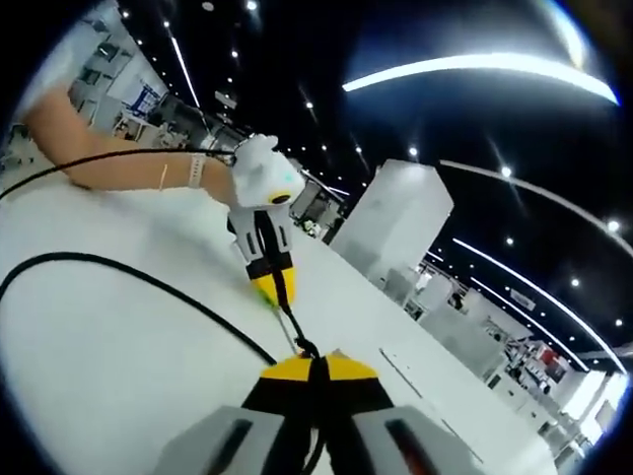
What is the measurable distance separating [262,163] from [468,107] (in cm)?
274.6

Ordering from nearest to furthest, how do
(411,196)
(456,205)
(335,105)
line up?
1. (411,196)
2. (335,105)
3. (456,205)

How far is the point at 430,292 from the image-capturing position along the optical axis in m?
2.104

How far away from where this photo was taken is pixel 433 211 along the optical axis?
118.10 inches

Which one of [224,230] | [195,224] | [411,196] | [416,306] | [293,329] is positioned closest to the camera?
[293,329]

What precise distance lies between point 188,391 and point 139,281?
10.8 cm

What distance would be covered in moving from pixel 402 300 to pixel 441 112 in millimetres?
2451

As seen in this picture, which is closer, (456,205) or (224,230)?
(224,230)

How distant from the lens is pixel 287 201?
0.238 meters

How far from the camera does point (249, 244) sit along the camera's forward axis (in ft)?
0.794

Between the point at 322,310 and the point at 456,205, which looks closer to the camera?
the point at 322,310

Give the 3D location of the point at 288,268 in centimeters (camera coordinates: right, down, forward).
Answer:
(-3.5, 3.9, 26.8)

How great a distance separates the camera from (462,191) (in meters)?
3.177

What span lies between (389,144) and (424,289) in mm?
2656

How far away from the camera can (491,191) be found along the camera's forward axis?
98.54 inches

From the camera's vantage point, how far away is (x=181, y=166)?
0.784 ft

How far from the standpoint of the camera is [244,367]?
138 mm

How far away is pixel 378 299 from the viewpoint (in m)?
0.812

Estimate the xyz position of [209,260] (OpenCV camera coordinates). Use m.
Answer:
(-0.146, 0.029, 0.265)

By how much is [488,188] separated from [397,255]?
6.389 feet

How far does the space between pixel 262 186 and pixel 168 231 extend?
0.164 m

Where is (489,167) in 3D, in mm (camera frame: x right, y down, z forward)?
(2467, -1056, 2197)
